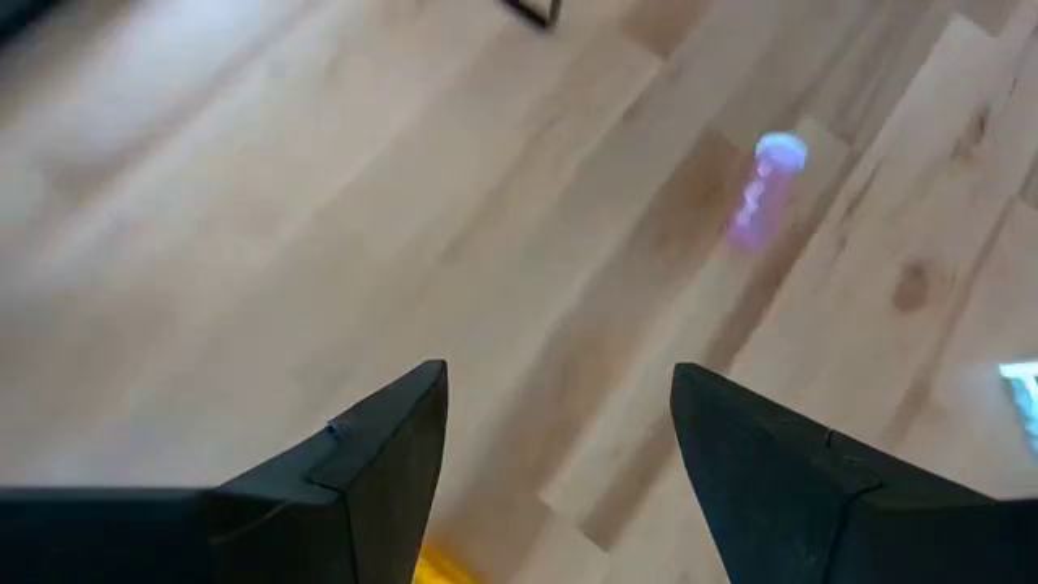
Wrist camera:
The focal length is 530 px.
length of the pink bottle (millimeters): 67
